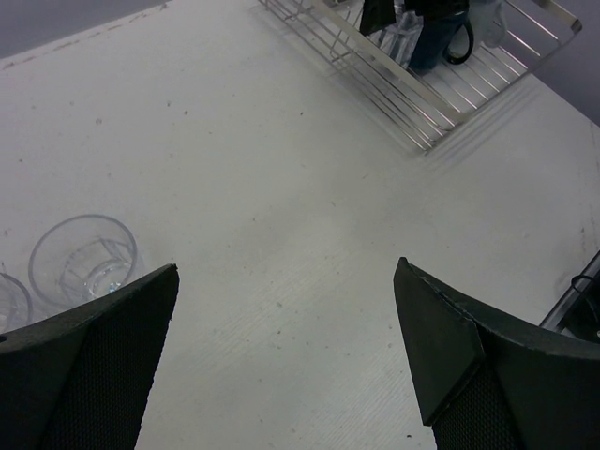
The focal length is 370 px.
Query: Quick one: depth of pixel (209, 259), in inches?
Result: 16.0 inches
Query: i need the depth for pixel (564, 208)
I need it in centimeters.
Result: 51.4 centimeters
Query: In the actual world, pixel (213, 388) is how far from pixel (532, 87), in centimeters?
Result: 66.7 centimeters
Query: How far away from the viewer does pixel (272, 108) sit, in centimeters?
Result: 50.8 centimeters
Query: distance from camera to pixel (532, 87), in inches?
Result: 24.1 inches
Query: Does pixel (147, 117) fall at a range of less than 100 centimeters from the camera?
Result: Yes
